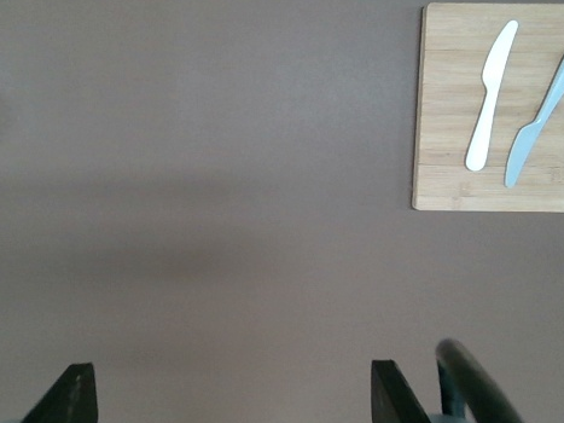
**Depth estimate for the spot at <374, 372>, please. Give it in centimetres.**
approx. 14.5 centimetres

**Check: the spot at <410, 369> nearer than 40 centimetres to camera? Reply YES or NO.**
NO

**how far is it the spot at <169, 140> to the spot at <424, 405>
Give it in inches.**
approx. 18.7 inches

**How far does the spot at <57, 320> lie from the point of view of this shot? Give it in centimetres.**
approx. 59.1 centimetres

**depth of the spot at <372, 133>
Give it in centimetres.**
approx. 56.1 centimetres

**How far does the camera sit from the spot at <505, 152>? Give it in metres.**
approx. 0.559 metres

